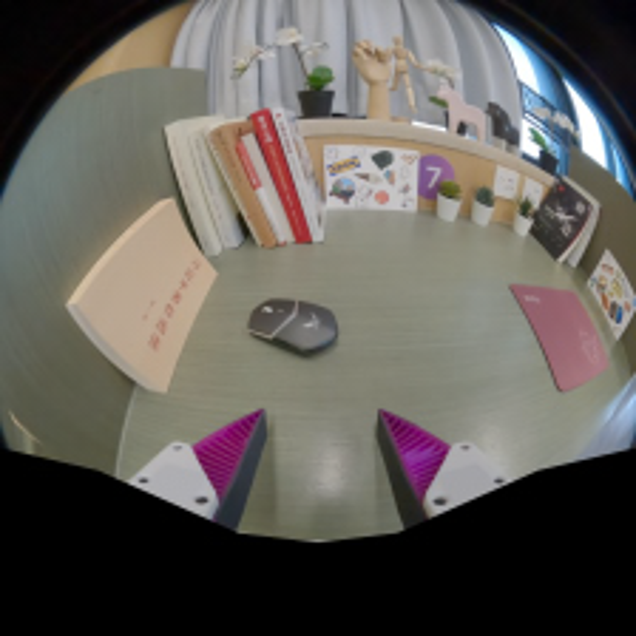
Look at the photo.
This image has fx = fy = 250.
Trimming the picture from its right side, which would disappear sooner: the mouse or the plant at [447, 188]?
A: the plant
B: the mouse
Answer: A
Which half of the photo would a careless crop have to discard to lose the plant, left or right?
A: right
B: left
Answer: A
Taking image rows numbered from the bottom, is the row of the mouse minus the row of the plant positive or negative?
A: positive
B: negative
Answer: B
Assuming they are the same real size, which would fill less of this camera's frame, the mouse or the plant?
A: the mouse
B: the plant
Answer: B
